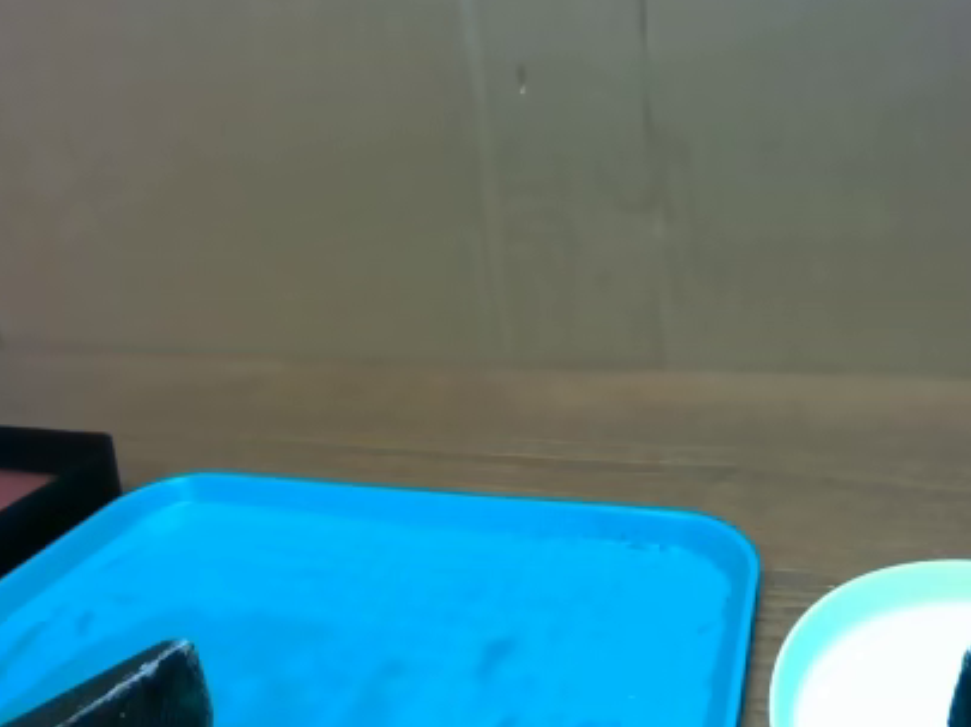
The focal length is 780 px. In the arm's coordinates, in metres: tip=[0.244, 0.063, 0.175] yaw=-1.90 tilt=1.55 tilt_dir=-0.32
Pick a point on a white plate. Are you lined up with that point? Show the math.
White plate: at (871, 704)
Spot straight below the gripper: below the picture
Offset right in the picture: about 0.098 m
Offset up in the picture: about 0.155 m
Picture right, in the arm's axes = (cos(yaw), sin(yaw)) = (cos(-1.90), sin(-1.90)) = (-0.323, -0.946)
Picture up, in the arm's axes = (-sin(yaw), cos(yaw)) = (0.946, -0.323)
Move = offset right * picture right + offset up * picture up = 0.098 * (-0.323, -0.946) + 0.155 * (0.946, -0.323) = (0.115, -0.143) m
New position = tip + move = (0.244, 0.063) + (0.115, -0.143) = (0.359, -0.080) m
Length of the move = sqrt(0.115^2 + (-0.143)^2) = 0.184 m
Lined up (within 0.02 m)? 0.184 >= 0.02, so no
